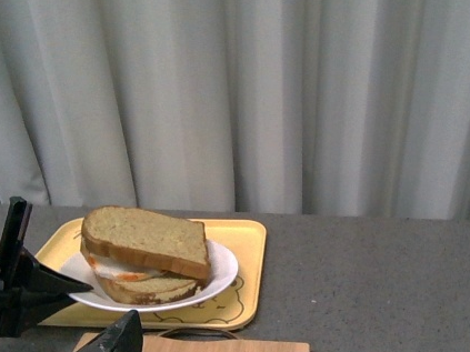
> How far do I need to slide sideways to line up with the top slice?
17 centimetres left
> Estimate how far from the lens the top slice is.
50 centimetres
> Where is the plate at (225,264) left-right relative to the gripper fingers, and how far?
7 centimetres left
